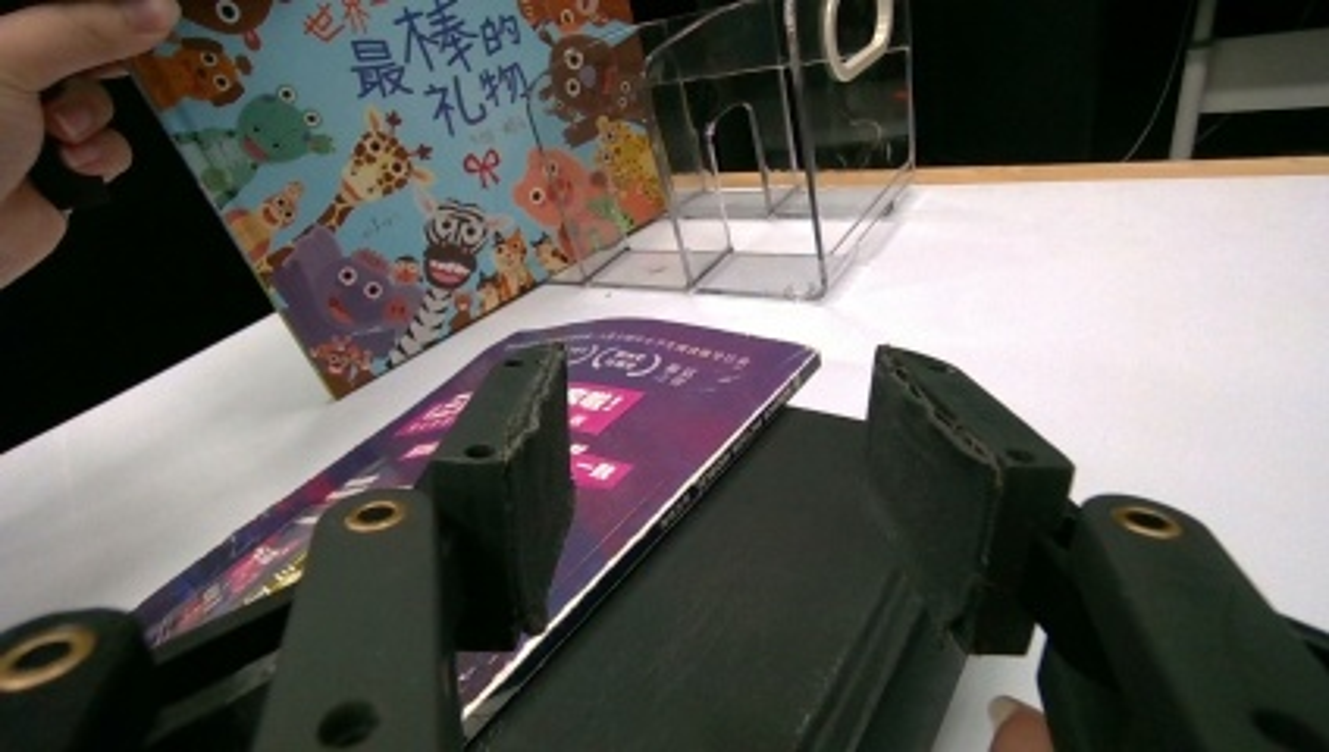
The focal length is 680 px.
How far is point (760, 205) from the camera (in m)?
0.462
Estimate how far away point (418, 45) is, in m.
0.365
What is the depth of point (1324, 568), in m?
0.165
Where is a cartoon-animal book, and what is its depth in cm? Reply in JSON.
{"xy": [402, 211], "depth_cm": 37.8}
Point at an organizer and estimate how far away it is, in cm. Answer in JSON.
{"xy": [753, 86], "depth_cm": 41.7}
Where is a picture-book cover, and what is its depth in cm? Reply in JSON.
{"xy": [681, 386], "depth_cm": 22.3}
